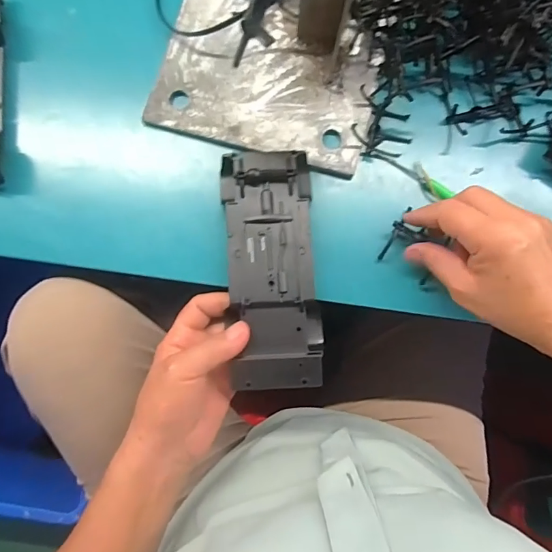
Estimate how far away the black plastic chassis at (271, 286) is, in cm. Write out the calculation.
Opposite edges: (264, 153), (279, 389)
Actual size ≈ 19.4 cm
Apparent size = √((279 - 264)² + (389 - 153)²) = 236 px
Focal length ≈ 420 px
Depth = focal length × actual size / apparent size = 420 × 19.4 / 236 = 34.5 cm
